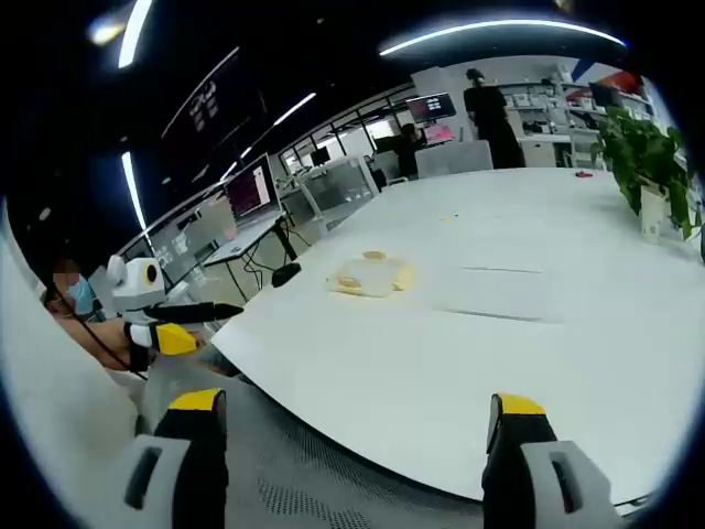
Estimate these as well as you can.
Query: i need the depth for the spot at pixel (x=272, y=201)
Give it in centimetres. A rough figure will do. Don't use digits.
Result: seventy-nine centimetres
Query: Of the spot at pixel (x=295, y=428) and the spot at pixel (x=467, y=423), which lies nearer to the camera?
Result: the spot at pixel (x=467, y=423)
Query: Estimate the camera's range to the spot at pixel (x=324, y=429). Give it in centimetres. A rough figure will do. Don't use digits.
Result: twenty-four centimetres
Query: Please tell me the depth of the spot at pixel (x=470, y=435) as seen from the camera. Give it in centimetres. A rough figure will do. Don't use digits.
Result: seventeen centimetres
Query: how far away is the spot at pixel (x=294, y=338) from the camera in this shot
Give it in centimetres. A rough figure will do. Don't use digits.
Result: forty-one centimetres
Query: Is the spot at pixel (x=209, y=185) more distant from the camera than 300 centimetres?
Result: yes
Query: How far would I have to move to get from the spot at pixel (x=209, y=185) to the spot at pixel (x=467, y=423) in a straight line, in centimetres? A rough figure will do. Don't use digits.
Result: six hundred one centimetres
